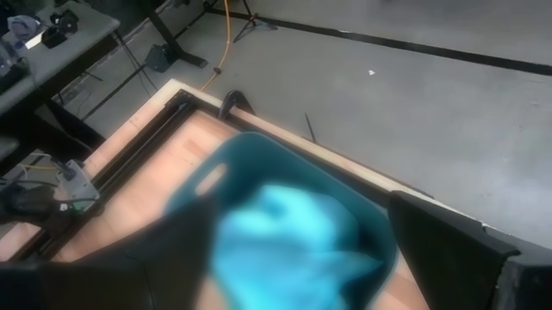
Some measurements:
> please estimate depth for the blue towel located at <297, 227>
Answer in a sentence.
The blue towel located at <297, 227> sits about 306 mm away.
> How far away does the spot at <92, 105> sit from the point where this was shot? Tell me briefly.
Close to 2564 mm.
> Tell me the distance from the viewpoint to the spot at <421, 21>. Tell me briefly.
1877 mm or so.
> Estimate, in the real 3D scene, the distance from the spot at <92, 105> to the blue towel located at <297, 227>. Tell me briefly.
approx 2914 mm
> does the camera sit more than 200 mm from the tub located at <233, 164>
Yes
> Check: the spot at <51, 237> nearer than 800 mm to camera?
Yes
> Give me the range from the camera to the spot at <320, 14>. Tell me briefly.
Approximately 2319 mm.
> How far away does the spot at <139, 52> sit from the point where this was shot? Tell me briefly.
Roughly 2890 mm.
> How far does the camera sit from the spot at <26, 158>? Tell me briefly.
About 838 mm.
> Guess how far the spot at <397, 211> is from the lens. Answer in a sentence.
It's roughly 99 mm from the lens.
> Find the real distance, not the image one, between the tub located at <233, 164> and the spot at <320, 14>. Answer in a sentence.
That's roughly 2280 mm.
